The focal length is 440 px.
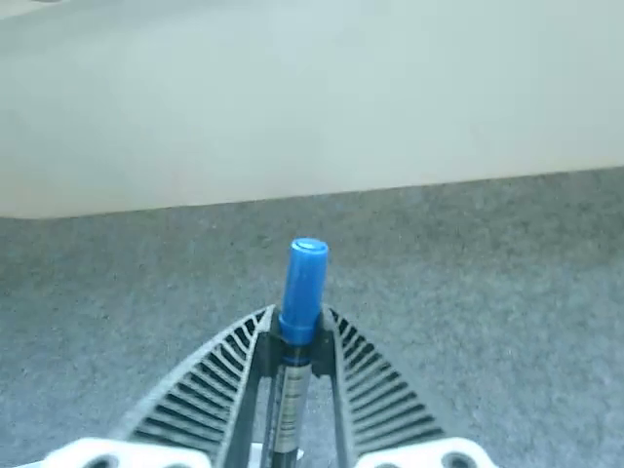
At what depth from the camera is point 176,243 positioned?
0.512m

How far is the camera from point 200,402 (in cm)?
9.0

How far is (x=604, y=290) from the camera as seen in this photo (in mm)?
341

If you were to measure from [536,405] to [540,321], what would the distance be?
0.219 ft

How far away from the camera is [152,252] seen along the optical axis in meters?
0.511

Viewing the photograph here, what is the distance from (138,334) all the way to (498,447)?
0.328 meters

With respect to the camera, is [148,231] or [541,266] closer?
[541,266]

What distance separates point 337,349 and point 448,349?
25.2 cm

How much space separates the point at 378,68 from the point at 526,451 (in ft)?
1.022

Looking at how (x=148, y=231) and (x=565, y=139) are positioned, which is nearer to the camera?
(x=565, y=139)

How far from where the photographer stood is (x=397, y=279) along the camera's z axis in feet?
1.298

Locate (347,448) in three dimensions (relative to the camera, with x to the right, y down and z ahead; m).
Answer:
(0.004, 0.039, 0.081)

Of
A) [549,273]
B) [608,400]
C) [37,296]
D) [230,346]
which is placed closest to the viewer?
[230,346]

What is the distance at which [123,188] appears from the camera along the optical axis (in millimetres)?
559

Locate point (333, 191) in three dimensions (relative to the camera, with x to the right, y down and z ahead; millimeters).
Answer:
(12, -49, 501)

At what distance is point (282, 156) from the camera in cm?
47.5

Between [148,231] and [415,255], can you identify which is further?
[148,231]

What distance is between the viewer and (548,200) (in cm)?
41.7

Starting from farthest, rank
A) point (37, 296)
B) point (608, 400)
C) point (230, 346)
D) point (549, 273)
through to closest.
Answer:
point (37, 296) > point (549, 273) > point (608, 400) > point (230, 346)

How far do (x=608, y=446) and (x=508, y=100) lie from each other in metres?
0.278

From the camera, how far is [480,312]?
353 mm

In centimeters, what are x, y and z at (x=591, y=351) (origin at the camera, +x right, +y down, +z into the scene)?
(18.9, 8.2, 31.1)

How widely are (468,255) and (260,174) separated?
24.4 centimetres
